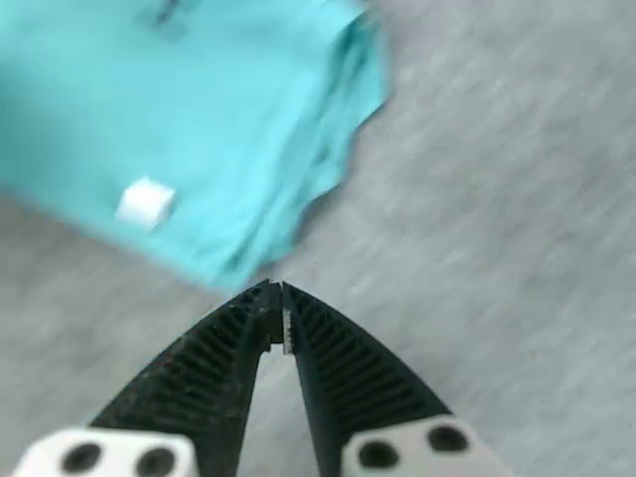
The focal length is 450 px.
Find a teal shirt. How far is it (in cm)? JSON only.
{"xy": [179, 108], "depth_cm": 20.6}
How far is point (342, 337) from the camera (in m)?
0.108
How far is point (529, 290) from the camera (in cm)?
24.6
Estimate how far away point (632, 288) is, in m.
0.250
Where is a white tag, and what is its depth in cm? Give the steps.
Position in the image: (145, 202)
Edges: (123, 195), (167, 212)
Size in pixels = √((167 - 123)² + (212 - 195)²) = 47 px
Real size ≈ 2.2 cm
Distance = focal length · real size / size in pixels = 450 · 2.2 / 47 = 21.1 cm
